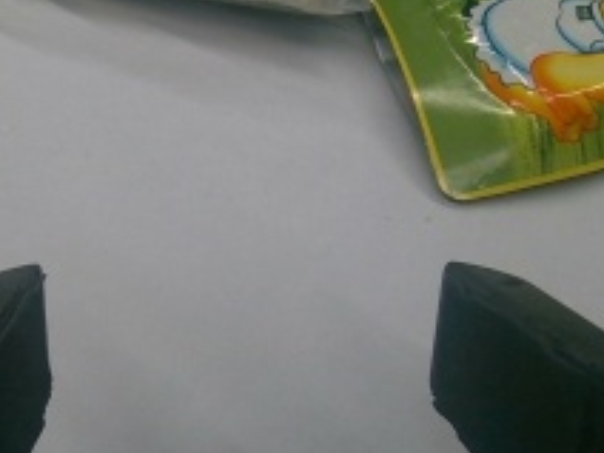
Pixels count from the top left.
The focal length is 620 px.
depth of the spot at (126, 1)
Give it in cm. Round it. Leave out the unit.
26
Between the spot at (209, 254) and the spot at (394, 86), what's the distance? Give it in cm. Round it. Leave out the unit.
10
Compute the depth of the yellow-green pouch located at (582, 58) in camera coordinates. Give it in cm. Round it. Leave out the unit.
20
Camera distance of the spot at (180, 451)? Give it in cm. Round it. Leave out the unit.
14
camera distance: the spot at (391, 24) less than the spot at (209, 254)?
No.
